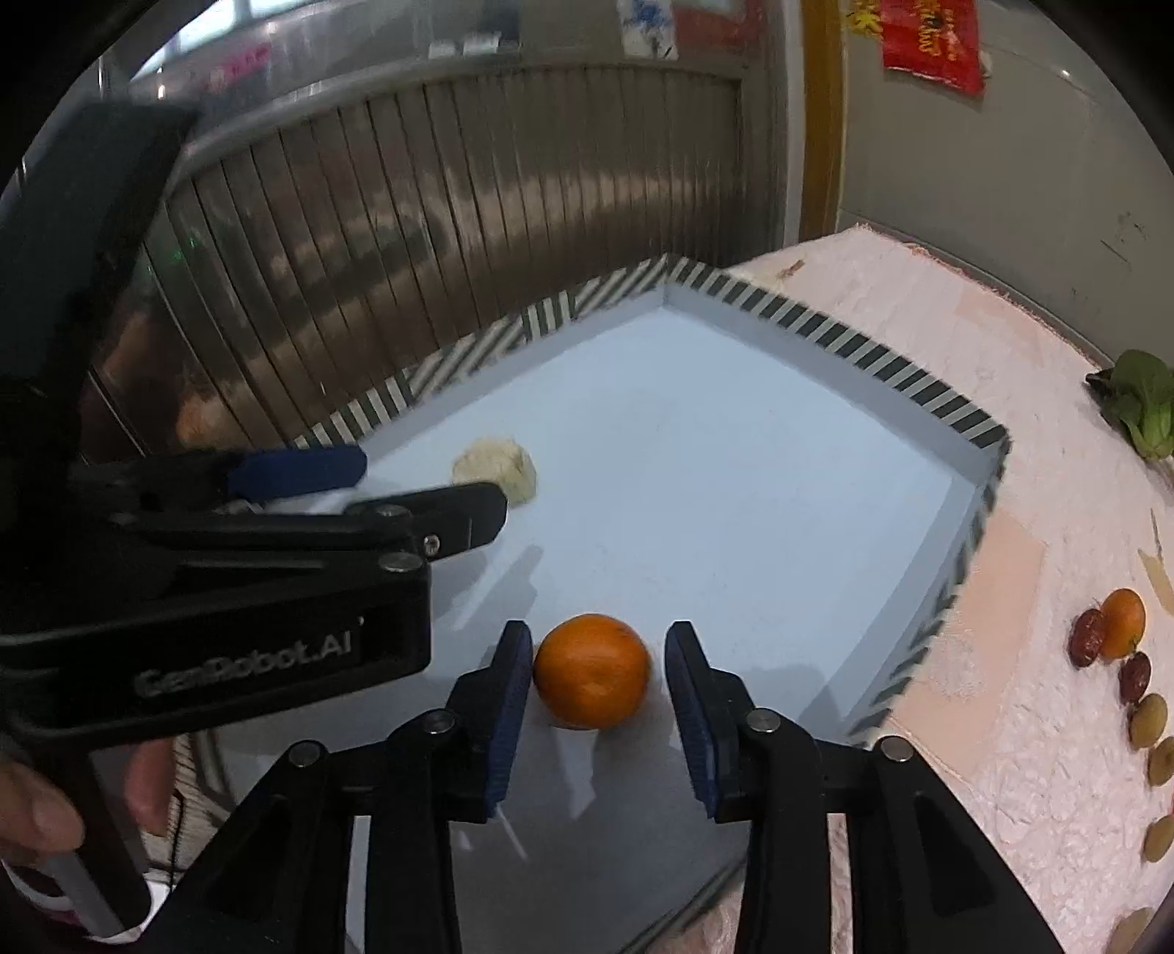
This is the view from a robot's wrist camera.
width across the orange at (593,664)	0.029 m.
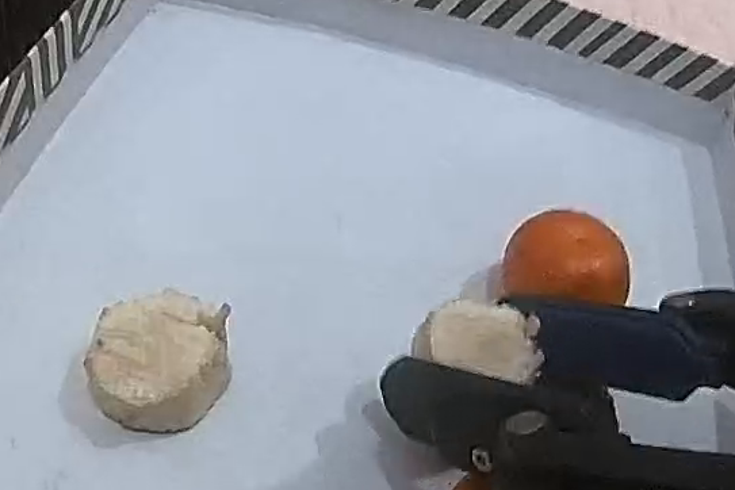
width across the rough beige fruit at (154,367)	0.031 m.
